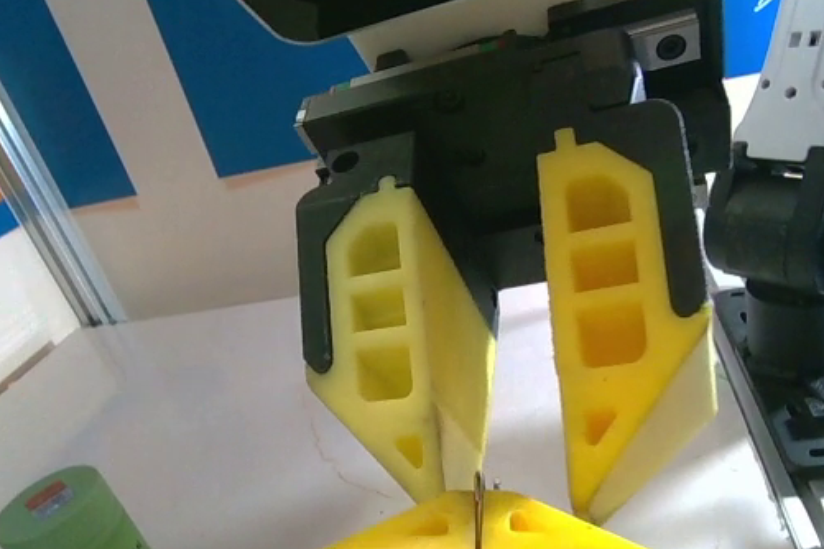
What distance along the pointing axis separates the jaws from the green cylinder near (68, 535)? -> 15.0 cm.
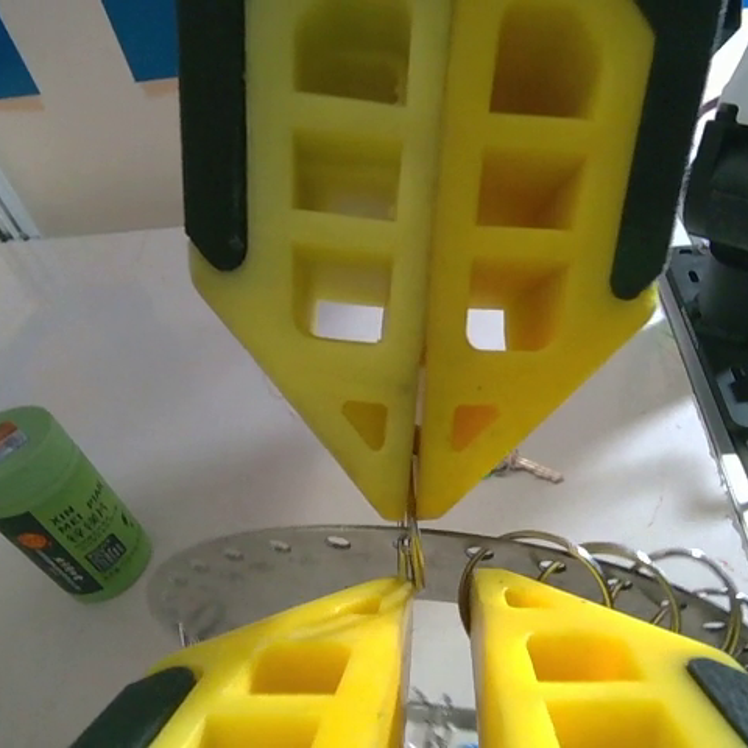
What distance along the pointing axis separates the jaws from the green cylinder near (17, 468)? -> 15.6 cm.
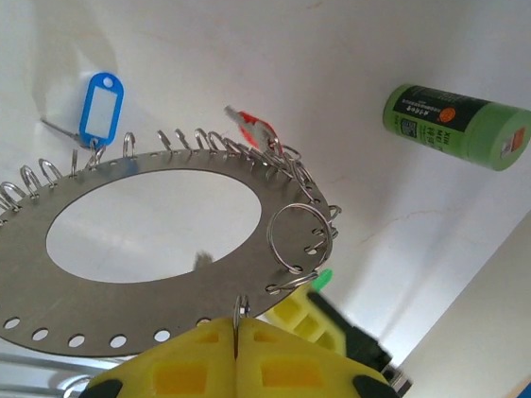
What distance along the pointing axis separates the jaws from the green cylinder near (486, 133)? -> 20.4 cm.
